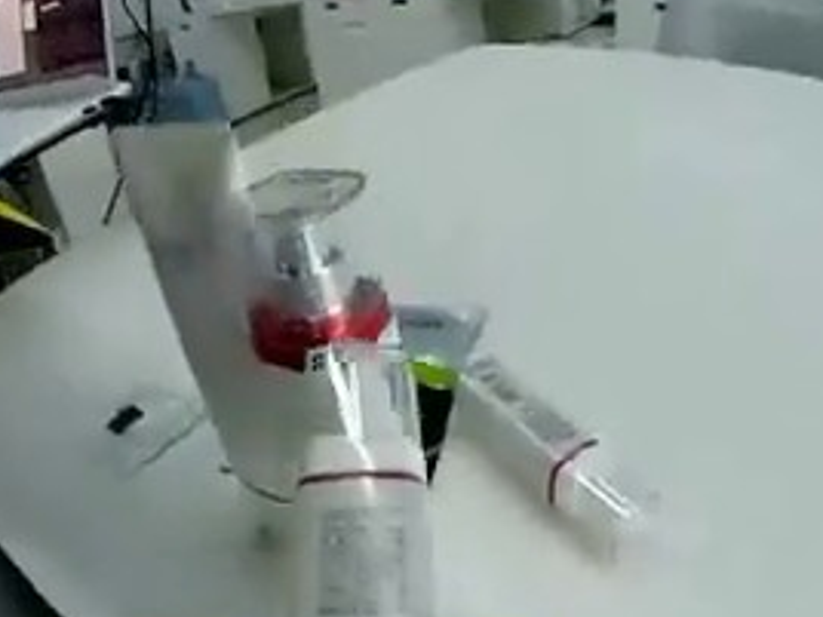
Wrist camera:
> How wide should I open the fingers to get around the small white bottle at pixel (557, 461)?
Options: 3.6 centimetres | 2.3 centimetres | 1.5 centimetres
3.6 centimetres
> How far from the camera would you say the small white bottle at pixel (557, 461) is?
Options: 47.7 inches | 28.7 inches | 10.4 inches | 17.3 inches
10.4 inches
